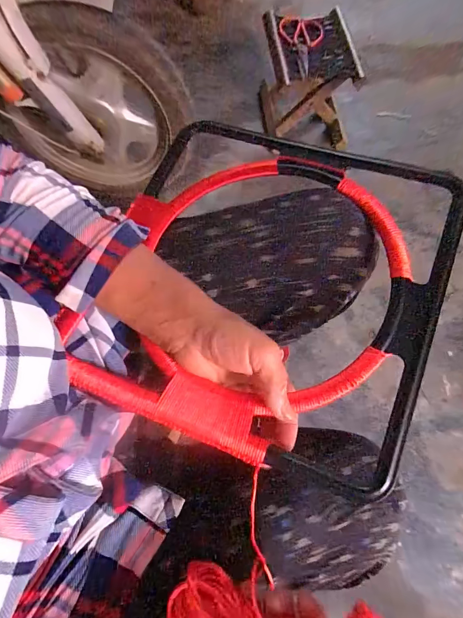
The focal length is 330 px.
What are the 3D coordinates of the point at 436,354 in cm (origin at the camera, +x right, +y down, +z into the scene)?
(46.5, 10.6, 71.7)

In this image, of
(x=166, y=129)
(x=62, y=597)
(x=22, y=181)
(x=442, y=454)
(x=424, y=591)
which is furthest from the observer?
(x=166, y=129)

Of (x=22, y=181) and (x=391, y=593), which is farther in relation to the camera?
(x=391, y=593)

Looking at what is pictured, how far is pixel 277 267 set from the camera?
0.328 m

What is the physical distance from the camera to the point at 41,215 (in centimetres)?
28.8

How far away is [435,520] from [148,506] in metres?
0.612

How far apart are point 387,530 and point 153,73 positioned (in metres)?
0.802

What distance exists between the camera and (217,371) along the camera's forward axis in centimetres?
29.5

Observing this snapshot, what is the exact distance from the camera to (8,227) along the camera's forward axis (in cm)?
28.8

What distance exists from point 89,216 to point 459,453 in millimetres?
779

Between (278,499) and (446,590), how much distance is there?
539 mm

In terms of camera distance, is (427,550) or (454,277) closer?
(427,550)

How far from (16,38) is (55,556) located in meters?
0.704

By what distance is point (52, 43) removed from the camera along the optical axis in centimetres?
63.6

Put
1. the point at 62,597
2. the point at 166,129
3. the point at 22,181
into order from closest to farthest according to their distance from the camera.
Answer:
the point at 62,597 → the point at 22,181 → the point at 166,129

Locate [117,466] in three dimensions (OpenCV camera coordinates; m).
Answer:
(-0.097, 0.137, 0.282)

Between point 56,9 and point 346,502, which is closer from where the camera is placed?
point 346,502

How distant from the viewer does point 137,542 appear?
0.265m

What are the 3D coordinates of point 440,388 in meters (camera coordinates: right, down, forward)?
(0.454, 0.174, 0.681)

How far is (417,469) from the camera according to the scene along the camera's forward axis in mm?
635

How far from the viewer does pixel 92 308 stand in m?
0.336

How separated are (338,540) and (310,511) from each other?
1.42 inches

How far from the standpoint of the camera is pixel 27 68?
1.908 ft
